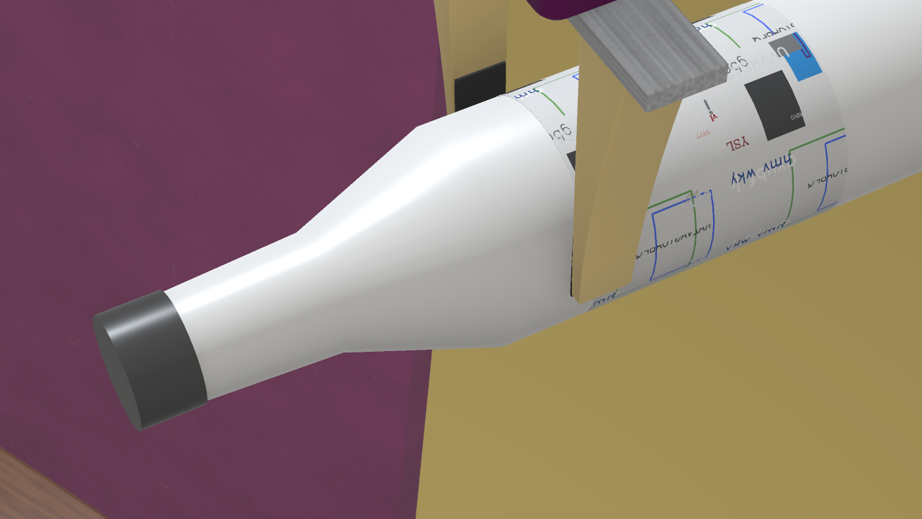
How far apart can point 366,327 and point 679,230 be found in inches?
3.25

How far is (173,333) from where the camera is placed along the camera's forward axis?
1.562 feet

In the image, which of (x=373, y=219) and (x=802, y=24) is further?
(x=802, y=24)

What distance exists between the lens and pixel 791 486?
1686 mm

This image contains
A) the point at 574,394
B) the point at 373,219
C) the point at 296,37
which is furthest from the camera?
the point at 574,394

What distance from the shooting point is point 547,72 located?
197.1 cm

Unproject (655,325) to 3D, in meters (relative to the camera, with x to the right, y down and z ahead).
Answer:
(0.171, 0.058, 1.783)

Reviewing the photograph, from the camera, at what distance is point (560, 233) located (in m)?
0.491

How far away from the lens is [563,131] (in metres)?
0.497

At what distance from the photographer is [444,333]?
497mm

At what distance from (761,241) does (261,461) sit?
764 mm

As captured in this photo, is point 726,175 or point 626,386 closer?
point 726,175

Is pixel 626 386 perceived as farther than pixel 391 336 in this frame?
Yes

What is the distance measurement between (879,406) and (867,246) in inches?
7.09

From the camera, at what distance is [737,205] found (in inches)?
20.12

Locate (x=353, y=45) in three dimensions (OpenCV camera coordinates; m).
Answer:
(-0.048, -0.095, 0.899)

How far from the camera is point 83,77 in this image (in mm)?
1050

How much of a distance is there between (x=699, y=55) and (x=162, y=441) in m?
0.903

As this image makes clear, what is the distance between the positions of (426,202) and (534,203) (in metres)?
0.026

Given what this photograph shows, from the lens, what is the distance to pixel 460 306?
49.1cm

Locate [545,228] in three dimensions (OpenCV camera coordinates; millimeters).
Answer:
(21, -8, 489)

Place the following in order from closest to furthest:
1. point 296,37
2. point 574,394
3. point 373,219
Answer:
point 373,219 < point 296,37 < point 574,394

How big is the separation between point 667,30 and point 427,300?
102 mm
